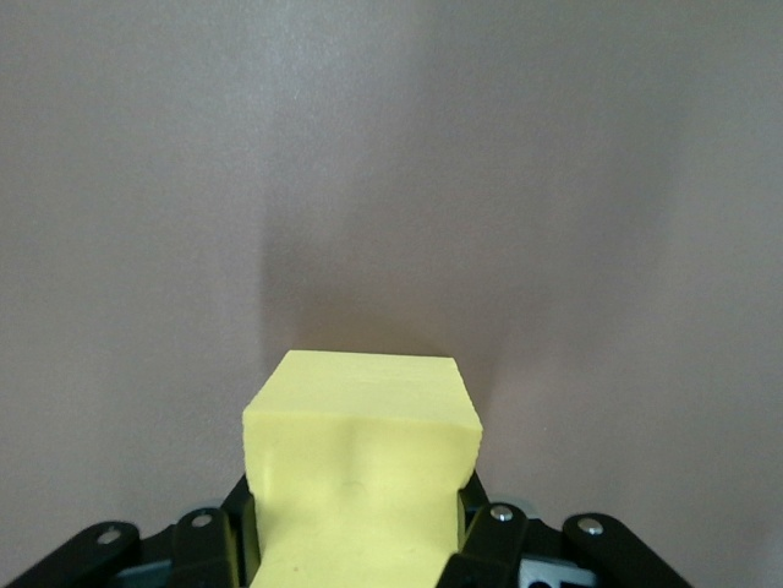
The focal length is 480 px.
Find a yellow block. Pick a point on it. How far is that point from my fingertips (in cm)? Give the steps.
Where the fingertips would meet: at (363, 468), depth: about 16.4 cm
Yellow block: at (362, 441), depth: about 11.7 cm
Ahead = object depth - fingertip depth = 11.7 - 16.4 = -4.7 cm
Right of the fingertips: about 0.3 cm
Down from the fingertips: about -2.4 cm
Distance = sqrt(ahead^2 + right^2 + down^2) = sqrt((-4.7)^2 + 0.3^2 + (-2.4)^2) = 5.3 cm
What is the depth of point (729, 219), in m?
0.177
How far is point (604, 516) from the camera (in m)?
0.108
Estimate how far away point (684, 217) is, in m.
0.177
